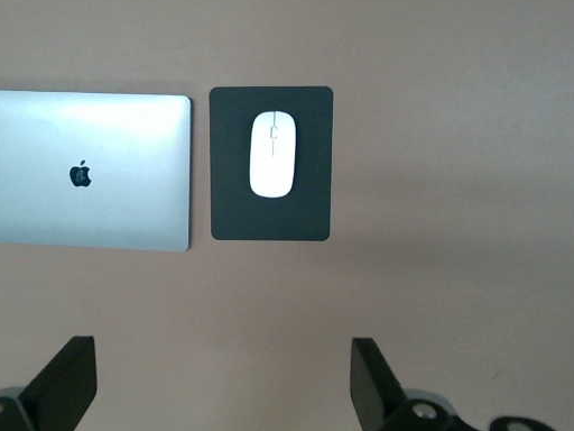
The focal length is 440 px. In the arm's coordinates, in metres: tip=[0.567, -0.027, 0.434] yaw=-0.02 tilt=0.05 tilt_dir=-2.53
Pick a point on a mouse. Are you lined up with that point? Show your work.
Mouse: pixel (272, 152)
Where the gripper would land: (255, 203)
Gap right in the picture ≈ 0.024 m
Gap up in the picture ≈ 0.070 m
Picture right, in the arm's axes = (cos(yaw), sin(yaw)) = (cos(-0.02), sin(-0.02)) = (1.000, -0.020)
Picture up, in the arm's axes = (-sin(yaw), cos(yaw)) = (0.020, 1.000)
Move = gap right · picture right + gap up · picture up = 0.024 · (1.000, -0.020) + 0.070 · (0.020, 1.000) = (0.025, 0.070) m
New position = tip + move = (0.567, -0.027) + (0.025, 0.070) = (0.592, 0.043) m
Length of the move = √(0.025² + 0.070²) = 0.074 m
Lined up (within 0.02 m)? 0.074 ≥ 0.02, so no
